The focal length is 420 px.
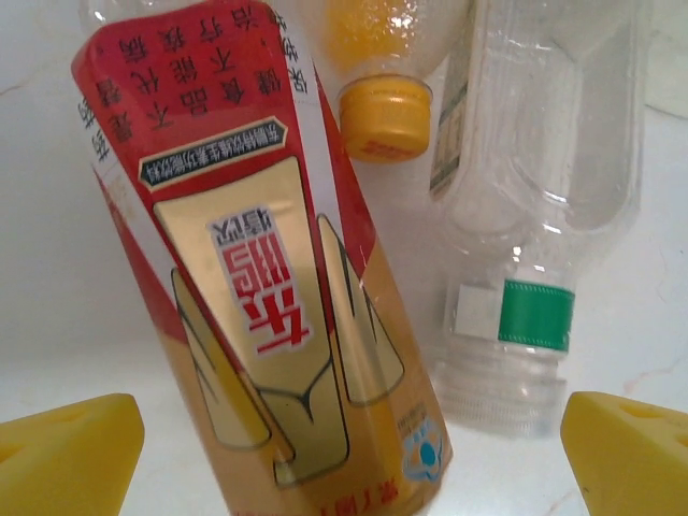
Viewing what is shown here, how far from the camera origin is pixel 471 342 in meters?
0.130

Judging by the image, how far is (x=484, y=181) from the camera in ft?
0.427

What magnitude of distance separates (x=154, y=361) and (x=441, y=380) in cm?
10.1

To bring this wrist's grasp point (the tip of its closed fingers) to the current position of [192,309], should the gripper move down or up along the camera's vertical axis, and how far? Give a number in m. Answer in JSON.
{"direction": "up", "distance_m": 0.023}

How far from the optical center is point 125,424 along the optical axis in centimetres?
8.8

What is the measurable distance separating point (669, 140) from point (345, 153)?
0.169 m

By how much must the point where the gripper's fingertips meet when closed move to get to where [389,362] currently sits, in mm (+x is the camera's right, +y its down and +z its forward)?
(10, -9, 12)

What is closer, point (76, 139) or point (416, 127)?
point (416, 127)

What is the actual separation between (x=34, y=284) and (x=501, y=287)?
0.524 ft

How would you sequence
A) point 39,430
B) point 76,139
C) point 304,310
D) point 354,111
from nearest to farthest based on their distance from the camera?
point 39,430 → point 304,310 → point 354,111 → point 76,139

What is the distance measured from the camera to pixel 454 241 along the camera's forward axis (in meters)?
0.172

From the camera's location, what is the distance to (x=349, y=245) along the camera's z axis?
4.16 inches

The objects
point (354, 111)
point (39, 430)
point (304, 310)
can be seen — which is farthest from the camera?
point (354, 111)

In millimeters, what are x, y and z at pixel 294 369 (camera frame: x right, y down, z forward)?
(-11, 25, 96)

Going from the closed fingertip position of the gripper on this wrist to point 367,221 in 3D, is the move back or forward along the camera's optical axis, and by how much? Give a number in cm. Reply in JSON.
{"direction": "forward", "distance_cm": 2.3}

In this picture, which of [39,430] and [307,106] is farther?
[307,106]

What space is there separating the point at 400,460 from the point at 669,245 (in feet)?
0.543

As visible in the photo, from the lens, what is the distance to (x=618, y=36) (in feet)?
0.529

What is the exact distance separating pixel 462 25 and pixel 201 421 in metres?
0.148

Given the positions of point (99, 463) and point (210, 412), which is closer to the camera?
point (99, 463)

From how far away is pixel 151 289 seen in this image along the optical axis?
4.06 inches

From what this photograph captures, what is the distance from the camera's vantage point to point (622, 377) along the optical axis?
174mm

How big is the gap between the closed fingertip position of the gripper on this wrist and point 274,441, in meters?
0.019

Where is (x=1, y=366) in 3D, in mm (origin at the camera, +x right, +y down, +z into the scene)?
(-119, 38, 145)

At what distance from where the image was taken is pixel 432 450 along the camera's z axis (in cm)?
10.7

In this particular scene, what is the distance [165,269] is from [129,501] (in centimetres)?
9.8

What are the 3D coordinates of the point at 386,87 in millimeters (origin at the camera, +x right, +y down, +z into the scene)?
(13, -53, 132)
